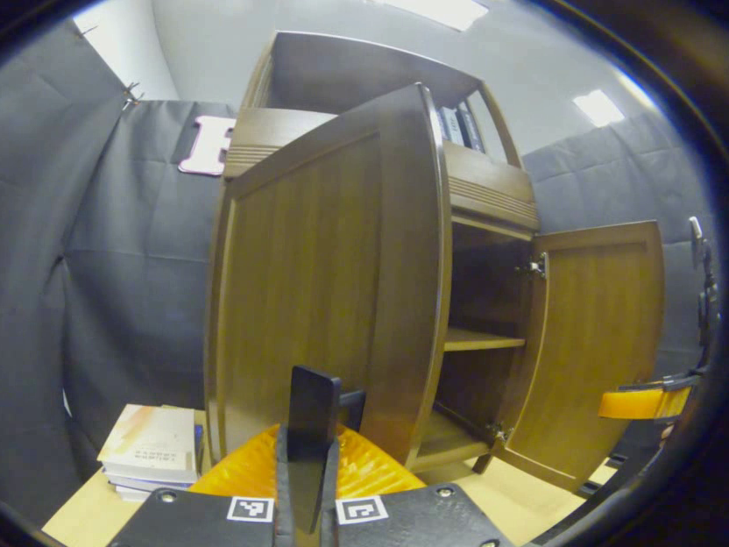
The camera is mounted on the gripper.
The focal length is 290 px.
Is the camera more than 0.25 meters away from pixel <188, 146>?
Yes.
